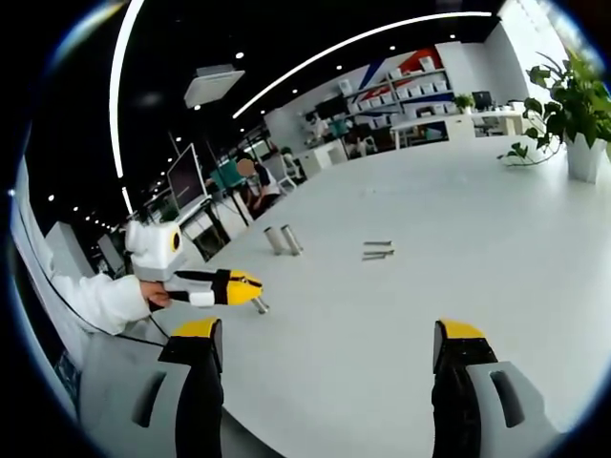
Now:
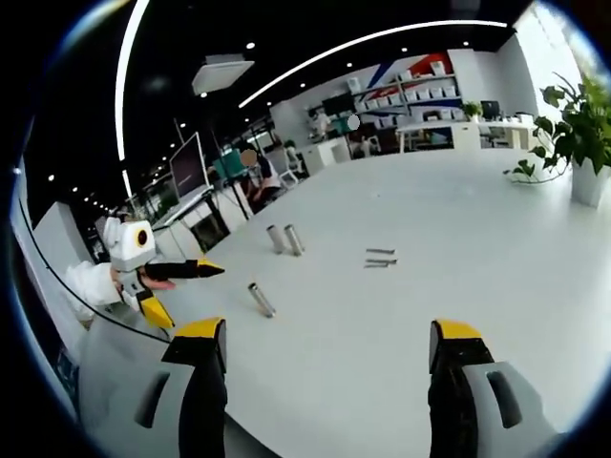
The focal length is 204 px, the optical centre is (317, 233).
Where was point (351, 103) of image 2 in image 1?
[344, 105]
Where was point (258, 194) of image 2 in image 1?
[258, 202]
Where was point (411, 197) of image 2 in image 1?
[407, 190]
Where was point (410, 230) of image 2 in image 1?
[406, 221]
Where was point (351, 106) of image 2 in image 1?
[344, 108]
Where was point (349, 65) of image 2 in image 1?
[339, 67]
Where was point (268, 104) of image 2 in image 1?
[262, 112]
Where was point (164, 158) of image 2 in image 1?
[162, 173]
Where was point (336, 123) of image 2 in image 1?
[331, 126]
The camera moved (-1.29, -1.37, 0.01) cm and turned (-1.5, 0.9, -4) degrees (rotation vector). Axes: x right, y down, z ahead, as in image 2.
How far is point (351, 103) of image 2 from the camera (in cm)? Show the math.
In image 1: (344, 105)
Lens distortion: too large to triangulate
Depth ≈ 337.5 cm
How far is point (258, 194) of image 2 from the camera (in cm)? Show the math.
In image 1: (258, 202)
Lens distortion: small
Without the rotation = (258, 202) rotated by (1.5, -0.9, 4) degrees = (257, 192)
Disparity in y = 192 - 194 = -2 px, too small to triangulate
Depth ≈ 239.5 cm
